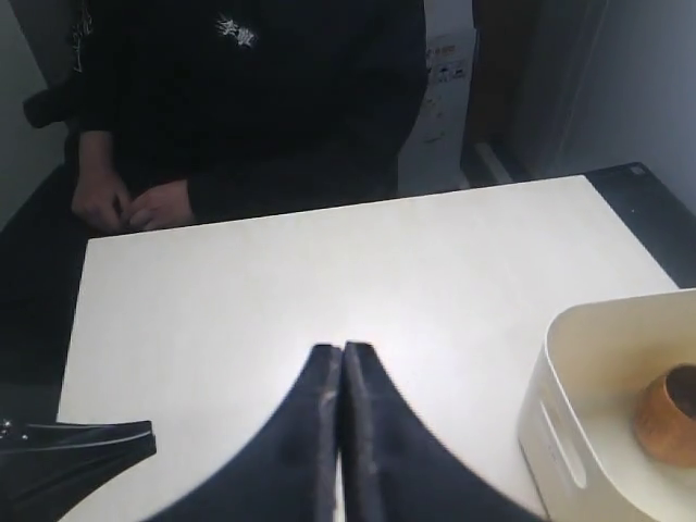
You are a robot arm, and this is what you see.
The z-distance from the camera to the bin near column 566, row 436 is 39.4 centimetres.
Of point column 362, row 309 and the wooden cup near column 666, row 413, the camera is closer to the wooden cup near column 666, row 413.
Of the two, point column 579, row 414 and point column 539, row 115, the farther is point column 539, row 115.
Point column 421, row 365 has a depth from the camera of 56.5 centimetres.
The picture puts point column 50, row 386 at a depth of 58.3 centimetres.
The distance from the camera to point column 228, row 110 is 77.6 centimetres.
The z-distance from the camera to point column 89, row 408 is 54.2 centimetres.
